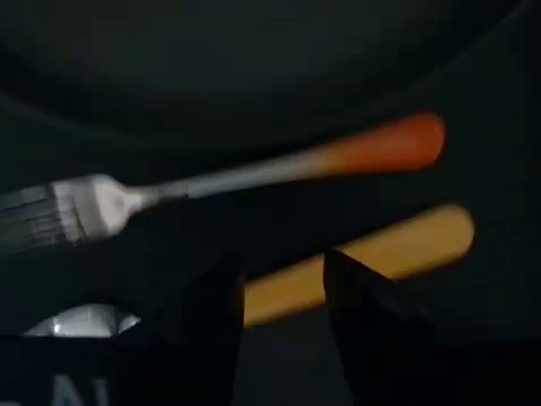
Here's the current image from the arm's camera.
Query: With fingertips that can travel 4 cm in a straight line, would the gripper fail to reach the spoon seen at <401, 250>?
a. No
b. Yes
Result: b
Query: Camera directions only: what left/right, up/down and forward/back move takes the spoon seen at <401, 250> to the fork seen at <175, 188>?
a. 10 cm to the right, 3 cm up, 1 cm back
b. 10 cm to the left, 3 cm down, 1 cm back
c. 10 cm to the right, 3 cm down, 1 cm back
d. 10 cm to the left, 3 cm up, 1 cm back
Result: d
